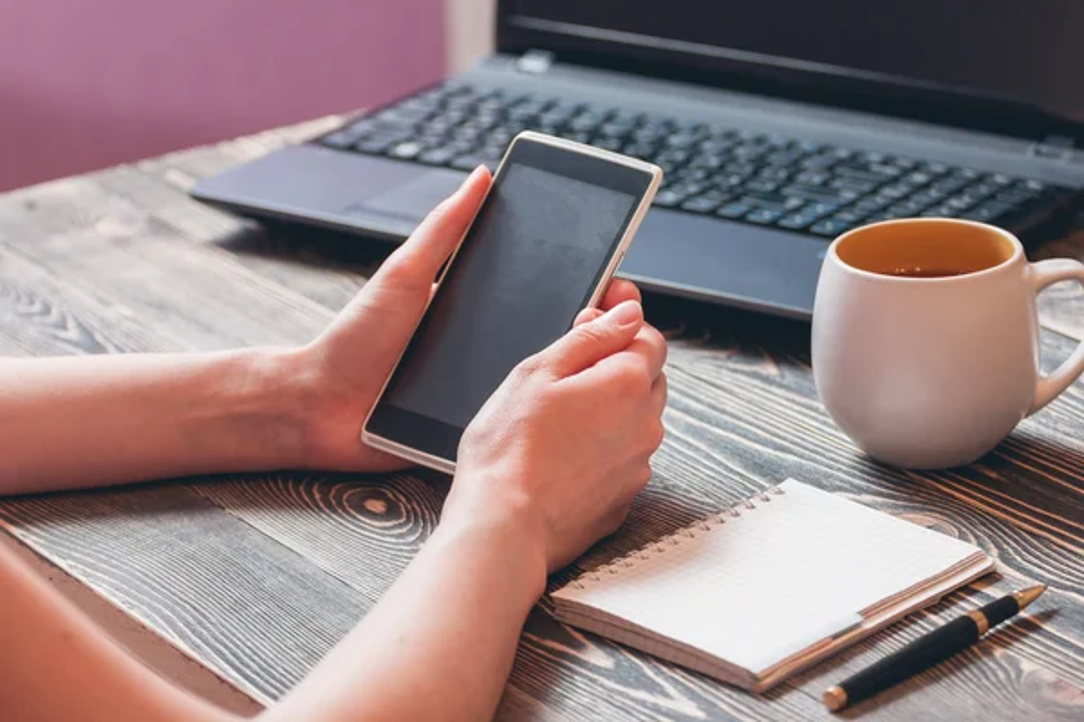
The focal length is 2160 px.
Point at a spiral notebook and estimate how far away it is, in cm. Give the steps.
Location: (770, 585)
Edge pixels: (557, 618), (983, 553)
Apparent size = sqrt((983 - 557)^2 + (618 - 553)^2) = 431 px
Physical size ≈ 13.5 cm
Distance = focal length * physical size / apparent size = 2160 * 13.5 / 431 = 67.7 cm
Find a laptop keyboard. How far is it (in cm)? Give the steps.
Location: (698, 159)
Edge pixels: (324, 138), (1061, 192)
Apparent size = sqrt((1061 - 324)^2 + (192 - 138)^2) = 739 px
Physical size ≈ 32.8 cm
Distance = focal length * physical size / apparent size = 2160 * 32.8 / 739 = 95.9 cm
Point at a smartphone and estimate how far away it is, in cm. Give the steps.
Location: (510, 287)
Edge pixels: (391, 450), (611, 154)
Apparent size = sqrt((611 - 391)^2 + (450 - 154)^2) = 369 px
Physical size ≈ 13.0 cm
Distance = focal length * physical size / apparent size = 2160 * 13.0 / 369 = 76.1 cm
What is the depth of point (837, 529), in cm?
70.2
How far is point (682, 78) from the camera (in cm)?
106.8
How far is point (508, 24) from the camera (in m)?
1.107
